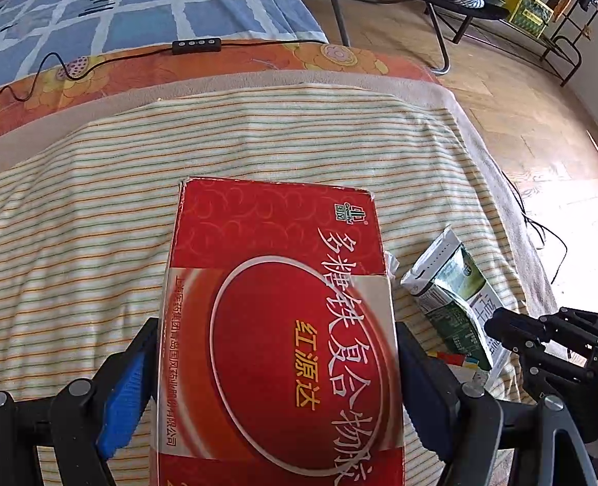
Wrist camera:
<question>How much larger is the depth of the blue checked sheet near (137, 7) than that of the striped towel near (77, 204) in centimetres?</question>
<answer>~20.5cm</answer>
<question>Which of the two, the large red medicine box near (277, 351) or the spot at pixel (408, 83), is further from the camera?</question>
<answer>the spot at pixel (408, 83)</answer>
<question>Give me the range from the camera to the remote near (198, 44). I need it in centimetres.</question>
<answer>~35.1cm</answer>
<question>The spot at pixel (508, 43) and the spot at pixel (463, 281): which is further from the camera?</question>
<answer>the spot at pixel (508, 43)</answer>
